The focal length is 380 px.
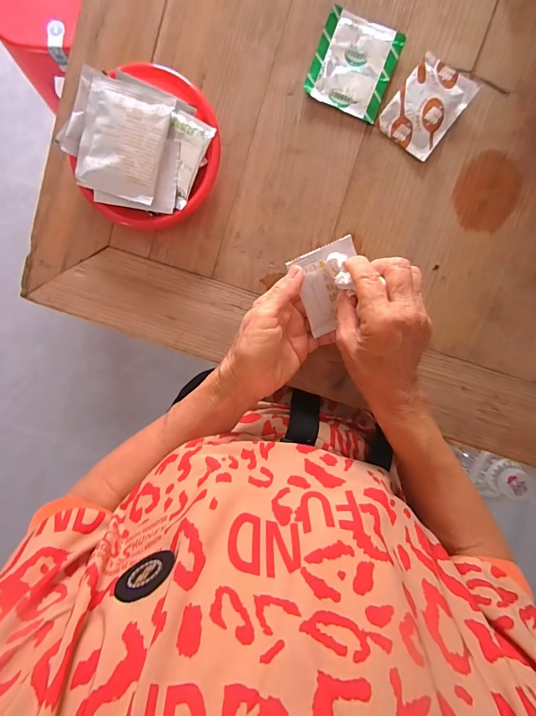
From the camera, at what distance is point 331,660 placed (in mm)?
181

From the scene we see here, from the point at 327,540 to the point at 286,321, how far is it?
18.7 cm

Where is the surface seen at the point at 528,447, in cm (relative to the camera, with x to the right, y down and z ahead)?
(27.0, 9.3, 39.1)

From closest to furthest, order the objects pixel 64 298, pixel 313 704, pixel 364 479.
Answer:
1. pixel 313 704
2. pixel 364 479
3. pixel 64 298

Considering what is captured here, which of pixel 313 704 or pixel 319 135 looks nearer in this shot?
pixel 313 704

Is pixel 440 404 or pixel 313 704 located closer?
pixel 313 704

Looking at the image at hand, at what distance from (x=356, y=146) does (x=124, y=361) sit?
1.112 m

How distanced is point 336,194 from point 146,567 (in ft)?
1.162

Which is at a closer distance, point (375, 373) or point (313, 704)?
point (313, 704)

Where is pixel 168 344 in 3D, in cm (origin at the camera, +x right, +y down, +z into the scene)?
(-10.7, -1.5, 40.5)

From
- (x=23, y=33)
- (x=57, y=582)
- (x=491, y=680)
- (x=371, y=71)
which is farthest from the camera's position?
(x=23, y=33)

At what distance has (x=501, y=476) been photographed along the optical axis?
770mm

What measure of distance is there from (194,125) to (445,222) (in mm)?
256

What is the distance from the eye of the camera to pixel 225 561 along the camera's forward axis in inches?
9.00

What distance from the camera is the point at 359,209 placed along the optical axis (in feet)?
1.230

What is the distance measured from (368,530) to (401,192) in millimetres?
308

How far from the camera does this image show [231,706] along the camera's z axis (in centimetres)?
16.4

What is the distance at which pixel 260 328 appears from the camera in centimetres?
31.2

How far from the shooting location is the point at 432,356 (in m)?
0.392

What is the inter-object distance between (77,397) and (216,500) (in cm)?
120.2

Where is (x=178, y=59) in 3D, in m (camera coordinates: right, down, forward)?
(-0.087, -0.291, 0.367)

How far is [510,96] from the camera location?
0.352 metres

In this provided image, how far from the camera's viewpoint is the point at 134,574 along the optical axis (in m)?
0.233
